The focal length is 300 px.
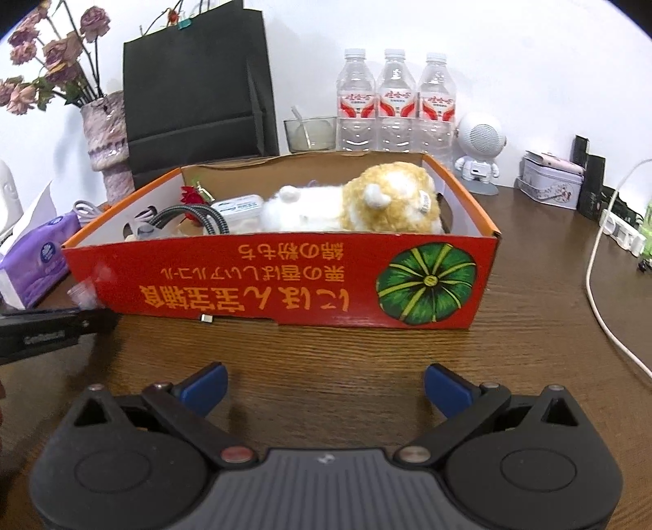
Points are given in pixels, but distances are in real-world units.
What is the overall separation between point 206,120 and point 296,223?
31.8 centimetres

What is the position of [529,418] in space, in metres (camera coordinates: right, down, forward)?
(0.053, 0.033, 0.062)

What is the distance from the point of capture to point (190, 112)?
1.226 ft

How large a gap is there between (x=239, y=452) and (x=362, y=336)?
14.1cm

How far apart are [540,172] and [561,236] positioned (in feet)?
0.492

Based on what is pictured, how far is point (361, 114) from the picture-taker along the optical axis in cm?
40.3

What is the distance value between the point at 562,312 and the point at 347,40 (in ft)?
1.620

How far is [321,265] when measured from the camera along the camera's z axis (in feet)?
0.544

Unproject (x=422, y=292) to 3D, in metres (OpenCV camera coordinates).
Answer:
(0.056, 0.000, 0.171)

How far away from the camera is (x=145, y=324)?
8.21 inches

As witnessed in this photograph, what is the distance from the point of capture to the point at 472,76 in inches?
14.46

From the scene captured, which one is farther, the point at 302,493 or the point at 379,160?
the point at 379,160

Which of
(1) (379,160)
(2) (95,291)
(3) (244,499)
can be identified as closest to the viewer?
(3) (244,499)

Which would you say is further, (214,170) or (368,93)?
(368,93)

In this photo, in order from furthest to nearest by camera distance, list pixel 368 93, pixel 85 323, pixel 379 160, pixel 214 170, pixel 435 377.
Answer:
pixel 368 93
pixel 214 170
pixel 379 160
pixel 85 323
pixel 435 377

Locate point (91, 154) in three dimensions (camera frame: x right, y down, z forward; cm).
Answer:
(-46.6, -27.4, 41.3)

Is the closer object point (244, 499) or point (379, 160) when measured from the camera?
point (244, 499)

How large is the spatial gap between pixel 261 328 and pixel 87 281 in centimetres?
15.9

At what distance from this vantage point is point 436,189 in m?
0.280

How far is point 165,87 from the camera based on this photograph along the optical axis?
350 millimetres

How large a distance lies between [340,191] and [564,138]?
51.6 cm

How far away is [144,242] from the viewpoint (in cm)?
16.4

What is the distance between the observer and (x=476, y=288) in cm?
16.5
